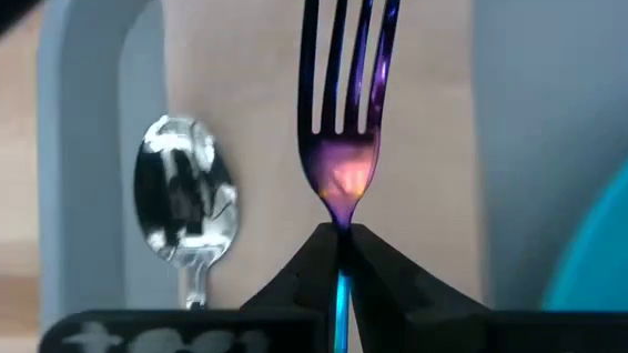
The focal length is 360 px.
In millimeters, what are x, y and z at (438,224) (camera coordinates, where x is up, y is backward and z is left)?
(-19, -138, -48)

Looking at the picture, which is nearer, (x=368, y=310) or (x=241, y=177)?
(x=368, y=310)

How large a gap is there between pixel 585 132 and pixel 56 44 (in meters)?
0.20

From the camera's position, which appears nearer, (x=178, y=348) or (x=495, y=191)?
(x=178, y=348)

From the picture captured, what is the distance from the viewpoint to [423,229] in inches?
5.44

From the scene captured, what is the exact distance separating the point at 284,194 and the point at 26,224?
120 mm

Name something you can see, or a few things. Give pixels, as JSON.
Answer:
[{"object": "teal handle", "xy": [342, 320]}]

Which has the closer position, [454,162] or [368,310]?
[368,310]

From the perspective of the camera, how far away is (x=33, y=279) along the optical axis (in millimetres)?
158

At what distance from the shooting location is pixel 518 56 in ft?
0.45

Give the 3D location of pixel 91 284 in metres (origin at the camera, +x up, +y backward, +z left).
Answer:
(-0.042, -0.139, 0.087)

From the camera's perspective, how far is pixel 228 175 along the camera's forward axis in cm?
14.3

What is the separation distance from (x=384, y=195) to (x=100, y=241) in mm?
114

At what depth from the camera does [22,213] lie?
0.16 m

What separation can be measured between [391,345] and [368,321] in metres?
0.01

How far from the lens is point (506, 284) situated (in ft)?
0.44

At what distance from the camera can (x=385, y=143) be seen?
14.1cm

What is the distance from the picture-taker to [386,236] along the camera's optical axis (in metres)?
0.14
